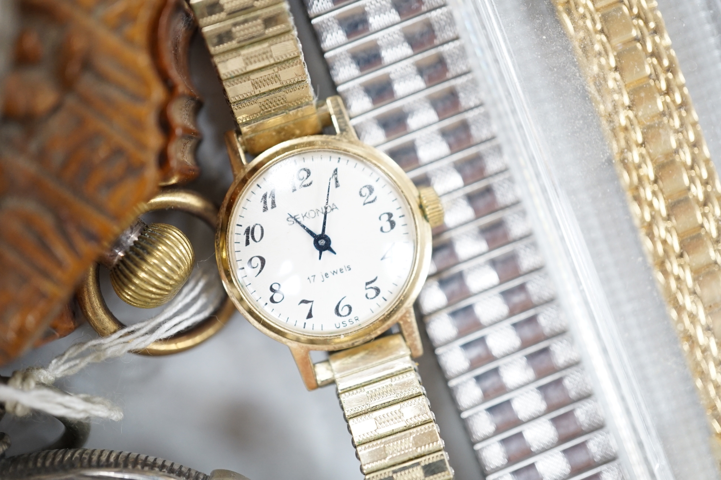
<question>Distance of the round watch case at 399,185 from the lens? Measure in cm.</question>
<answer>8.4</answer>
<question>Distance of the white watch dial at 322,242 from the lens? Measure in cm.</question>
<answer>8.4</answer>
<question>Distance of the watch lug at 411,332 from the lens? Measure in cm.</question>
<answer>8.8</answer>
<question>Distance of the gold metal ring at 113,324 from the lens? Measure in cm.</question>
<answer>8.3</answer>
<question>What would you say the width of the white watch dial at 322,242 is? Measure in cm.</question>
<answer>1.9</answer>
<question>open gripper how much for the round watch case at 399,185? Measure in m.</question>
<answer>0.023</answer>
